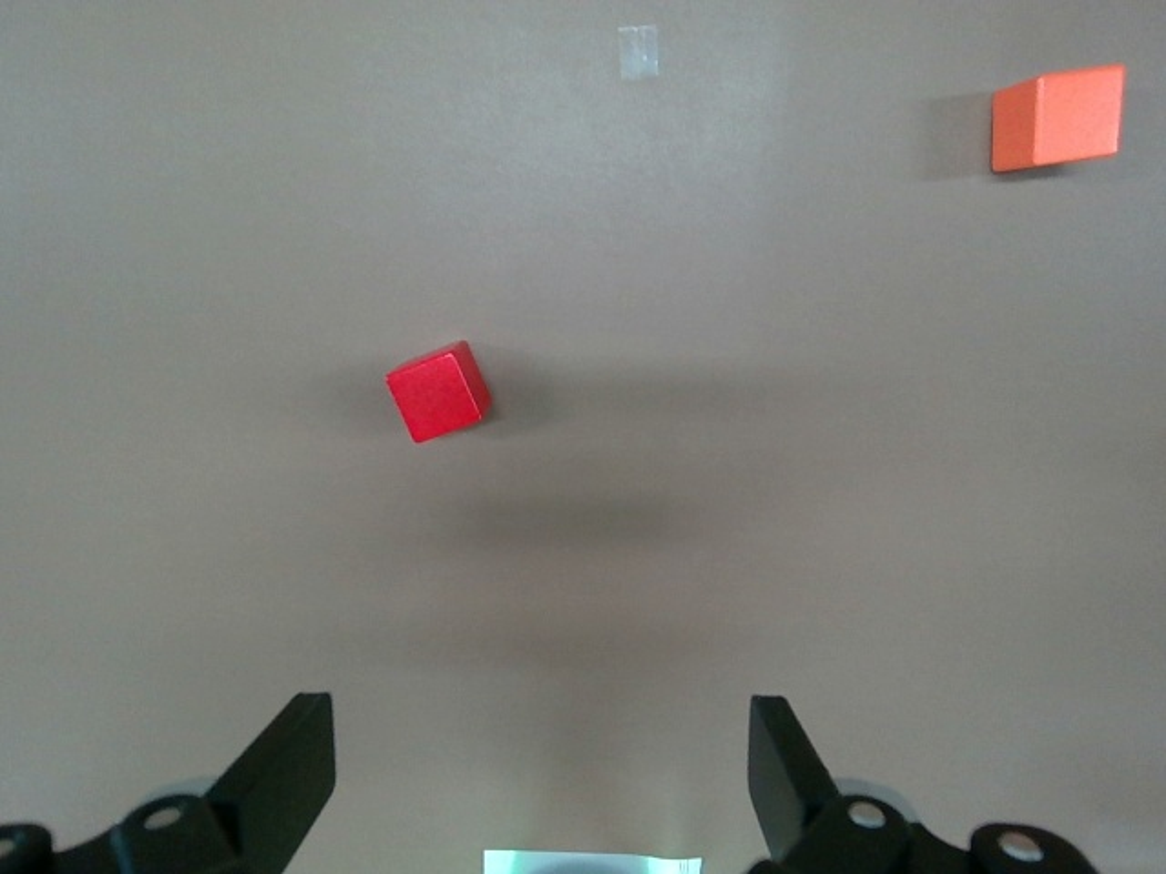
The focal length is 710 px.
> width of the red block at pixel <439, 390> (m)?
0.059 metres
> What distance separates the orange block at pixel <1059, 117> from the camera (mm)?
414 millimetres
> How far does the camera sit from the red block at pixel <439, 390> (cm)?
44.9 centimetres
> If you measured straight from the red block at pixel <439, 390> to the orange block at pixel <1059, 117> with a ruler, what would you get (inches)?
16.0 inches
